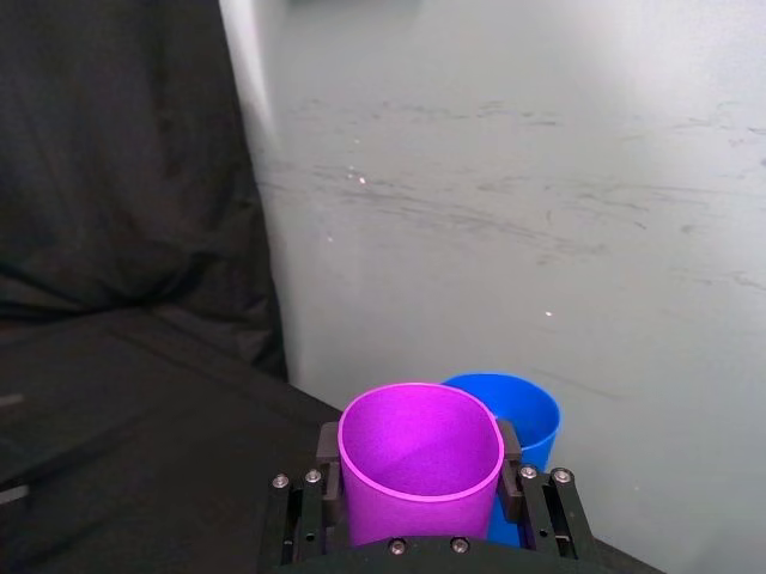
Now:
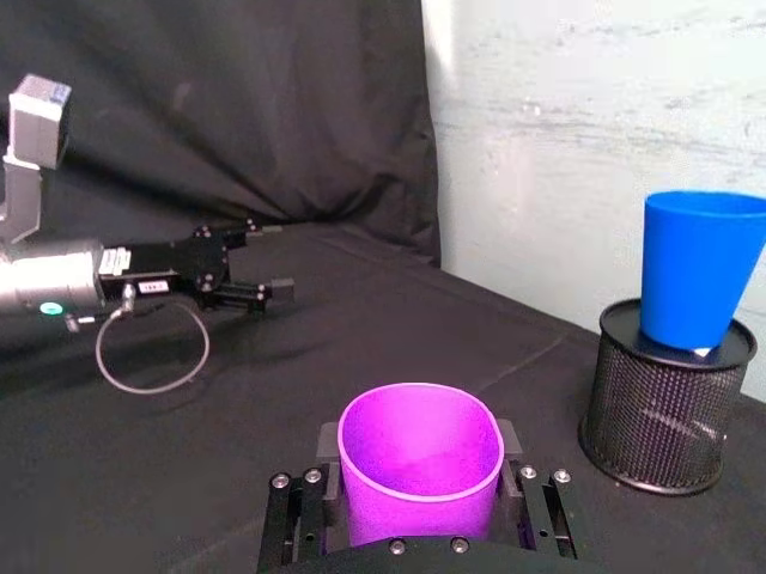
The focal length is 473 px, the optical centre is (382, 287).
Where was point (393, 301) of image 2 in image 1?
[205, 434]
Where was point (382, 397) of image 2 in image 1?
moved
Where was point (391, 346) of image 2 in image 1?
[196, 513]
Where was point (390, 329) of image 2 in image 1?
[197, 483]
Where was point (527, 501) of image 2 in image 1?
on the gripper
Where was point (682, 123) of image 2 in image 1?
[495, 206]
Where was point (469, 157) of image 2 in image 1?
[301, 221]
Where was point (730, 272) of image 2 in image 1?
hidden
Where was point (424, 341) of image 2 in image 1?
[237, 498]
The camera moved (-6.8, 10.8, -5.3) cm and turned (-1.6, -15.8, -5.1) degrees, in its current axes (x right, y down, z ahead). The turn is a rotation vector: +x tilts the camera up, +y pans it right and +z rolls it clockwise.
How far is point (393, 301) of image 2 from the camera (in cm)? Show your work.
Match in image 1: (205, 434)
Lens distortion: small
With the camera's turn undone = (205, 434) rotated by (1.6, 15.8, 5.1) degrees = (333, 401)
Parallax in y = 401 - 301 = 100 px
Pixels from centre = 401 - 287 = 114 px
Depth = (focal length × move down - pixels from centre × move ahead) / parallax = (473 × 10.8 - 114 × (-5.3)) / 100 = (5108.4 - (-604.2)) / 100 = 5712.6 / 100 = 57.1 cm
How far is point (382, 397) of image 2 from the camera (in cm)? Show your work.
Match in image 1: it moved, so can't triangulate
Depth by eye ≈ 16.5 cm
